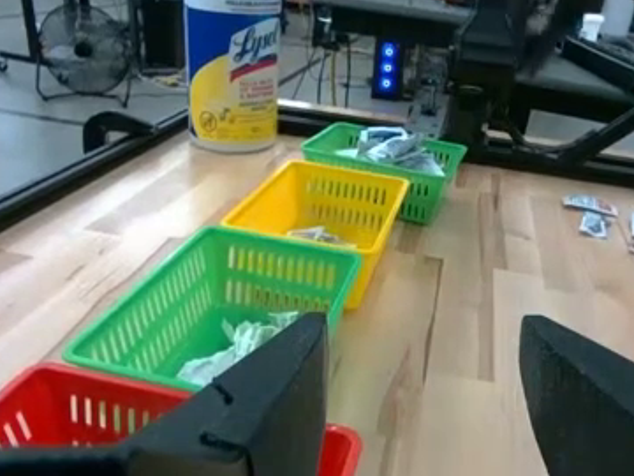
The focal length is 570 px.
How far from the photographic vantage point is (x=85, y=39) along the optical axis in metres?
3.30

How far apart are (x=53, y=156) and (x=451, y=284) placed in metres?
2.38

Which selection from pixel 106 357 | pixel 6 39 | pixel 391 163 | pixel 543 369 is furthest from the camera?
pixel 6 39

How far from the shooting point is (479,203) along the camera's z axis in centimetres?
64.2

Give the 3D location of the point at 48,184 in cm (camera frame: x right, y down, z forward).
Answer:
(-25.5, -5.1, 57.5)

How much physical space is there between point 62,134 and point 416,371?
2.71 meters

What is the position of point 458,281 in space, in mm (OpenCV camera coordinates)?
(125, 38, 490)

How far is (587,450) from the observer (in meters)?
0.08

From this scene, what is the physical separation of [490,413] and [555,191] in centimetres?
42.2

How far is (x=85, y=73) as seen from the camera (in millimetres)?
3358

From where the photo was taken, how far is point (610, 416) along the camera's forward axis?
0.07 meters

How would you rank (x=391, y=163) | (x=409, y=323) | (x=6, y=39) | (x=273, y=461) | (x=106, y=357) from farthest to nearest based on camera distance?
(x=6, y=39)
(x=391, y=163)
(x=409, y=323)
(x=106, y=357)
(x=273, y=461)

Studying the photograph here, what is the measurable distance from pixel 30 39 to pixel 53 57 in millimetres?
151

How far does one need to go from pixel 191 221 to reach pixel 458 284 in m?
0.26

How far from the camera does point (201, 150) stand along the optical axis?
739 millimetres

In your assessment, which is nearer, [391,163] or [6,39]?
[391,163]

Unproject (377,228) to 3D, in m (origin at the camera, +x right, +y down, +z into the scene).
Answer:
(0.058, -0.009, 0.533)

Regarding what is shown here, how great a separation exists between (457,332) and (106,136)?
21.70 inches

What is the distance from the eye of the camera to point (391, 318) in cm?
43.9

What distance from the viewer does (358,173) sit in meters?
0.52

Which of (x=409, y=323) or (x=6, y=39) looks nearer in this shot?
(x=409, y=323)

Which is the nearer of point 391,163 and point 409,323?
point 409,323

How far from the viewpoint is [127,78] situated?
3481 mm
